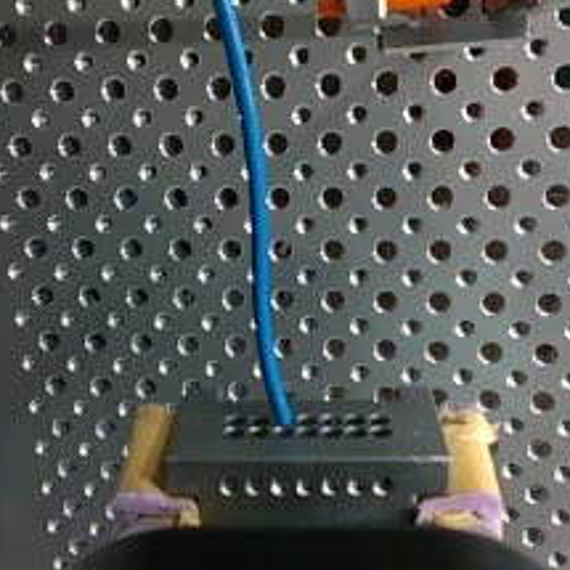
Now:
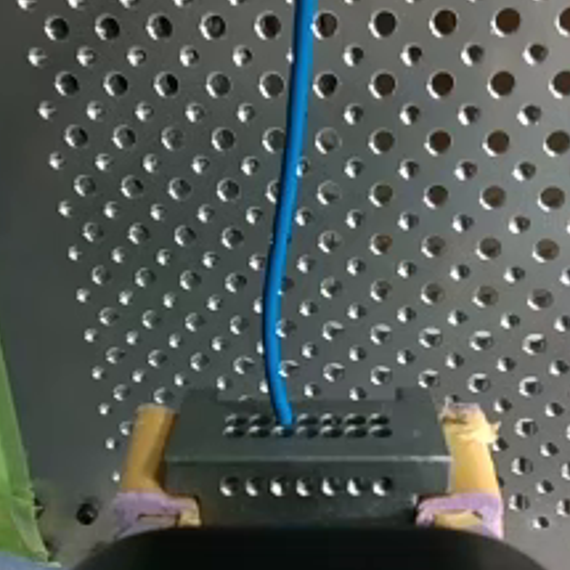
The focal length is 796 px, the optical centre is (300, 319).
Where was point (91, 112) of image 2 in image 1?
[77, 407]
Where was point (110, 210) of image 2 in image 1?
[89, 489]
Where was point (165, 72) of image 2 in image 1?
[146, 379]
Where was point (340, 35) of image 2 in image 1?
[299, 356]
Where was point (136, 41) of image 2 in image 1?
[121, 353]
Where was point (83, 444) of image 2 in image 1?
out of view
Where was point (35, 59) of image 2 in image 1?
[29, 364]
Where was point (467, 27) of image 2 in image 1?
[406, 355]
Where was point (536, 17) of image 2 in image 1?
[463, 349]
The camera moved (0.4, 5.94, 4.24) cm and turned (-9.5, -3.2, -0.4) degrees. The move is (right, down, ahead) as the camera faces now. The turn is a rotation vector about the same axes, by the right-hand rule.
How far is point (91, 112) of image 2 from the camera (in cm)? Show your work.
In image 1: (77, 407)
Lens distortion: small
Without the rotation = (77, 407) rotated by (9.5, 3.2, 0.4) degrees = (125, 273)
Disparity in y = 273 - 112 = 161 px
Pixels from centre = 273 - 319 = -46 px
Depth = (focal length * move down - pixels from centre * move ahead) / disparity = (796 * 5.94 - (-46) * 4.24) / 161 = (4728.24 - (-195.04)) / 161 = 4923.28 / 161 = 30.6 cm
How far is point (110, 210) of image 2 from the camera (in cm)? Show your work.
In image 1: (89, 489)
Lens distortion: small
Without the rotation = (89, 489) rotated by (9.5, 3.2, 0.4) degrees = (139, 352)
Disparity in y = 352 - 210 = 142 px
Pixels from centre = 352 - 319 = 33 px
Depth = (focal length * move down - pixels from centre * move ahead) / disparity = (796 * 5.94 - 33 * 4.24) / 142 = (4728.24 - 139.92) / 142 = 4588.32 / 142 = 32.3 cm
